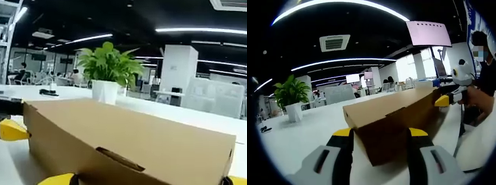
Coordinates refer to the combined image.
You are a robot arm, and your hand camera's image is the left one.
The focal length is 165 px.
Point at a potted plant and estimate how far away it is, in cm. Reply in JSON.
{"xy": [107, 70], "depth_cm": 80.6}
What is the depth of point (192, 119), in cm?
79.7
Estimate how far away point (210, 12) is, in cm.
290.4
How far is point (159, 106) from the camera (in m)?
1.088
